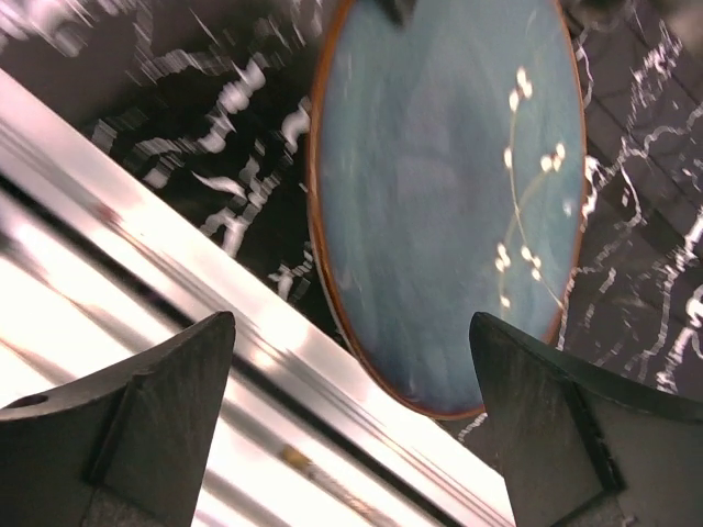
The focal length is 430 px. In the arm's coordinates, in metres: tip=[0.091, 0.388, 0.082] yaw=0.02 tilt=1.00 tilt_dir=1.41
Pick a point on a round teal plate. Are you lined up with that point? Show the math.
Round teal plate: pixel (447, 181)
Spot straight below the gripper: (311, 321)
Error right in the picture ~ 0.053 m
Error up in the picture ~ 0.063 m
Picture right, in the arm's axes = (cos(yaw), sin(yaw)) = (cos(0.02), sin(0.02)) = (1.000, 0.020)
Picture up, in the arm's axes = (-sin(yaw), cos(yaw)) = (-0.020, 1.000)
Move = error right * picture right + error up * picture up = 0.053 * (1.000, 0.020) + 0.063 * (-0.020, 1.000) = (0.052, 0.064) m
New position = tip + move = (0.091, 0.388) + (0.052, 0.064) = (0.143, 0.452) m
Length of the move = sqrt(0.052**2 + 0.064**2) = 0.082 m
Lined up (within 0.02 m)? 0.082 >= 0.02, so no
